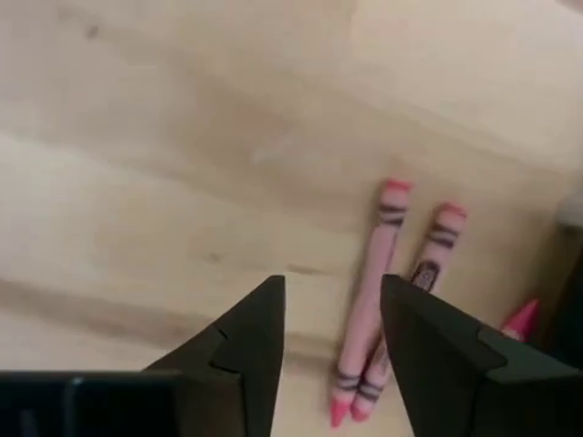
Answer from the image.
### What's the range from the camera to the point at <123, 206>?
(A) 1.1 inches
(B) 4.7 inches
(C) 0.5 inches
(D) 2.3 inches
B

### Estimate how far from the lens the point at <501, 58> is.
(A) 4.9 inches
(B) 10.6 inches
A

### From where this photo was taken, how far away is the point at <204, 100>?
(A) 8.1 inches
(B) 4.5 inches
B

